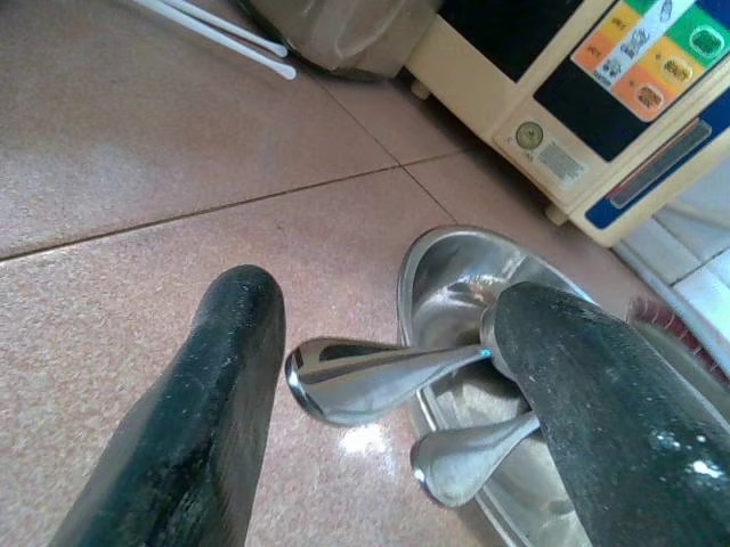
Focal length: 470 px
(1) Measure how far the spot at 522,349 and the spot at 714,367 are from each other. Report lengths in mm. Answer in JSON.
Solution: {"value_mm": 423}
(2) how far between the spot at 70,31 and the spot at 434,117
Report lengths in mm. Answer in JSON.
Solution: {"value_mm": 261}
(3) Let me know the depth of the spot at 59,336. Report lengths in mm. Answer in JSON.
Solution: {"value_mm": 115}
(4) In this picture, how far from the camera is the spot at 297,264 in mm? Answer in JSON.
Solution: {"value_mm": 179}
